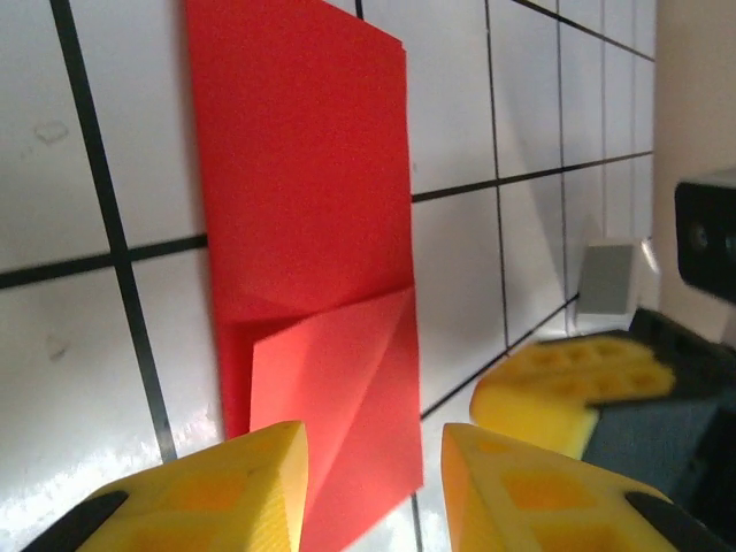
hand-frame displacement to the red paper at pixel <300, 85> ... left by 2.3 centimetres, then up by 6.3 centimetres, then forward by 9.2 centimetres
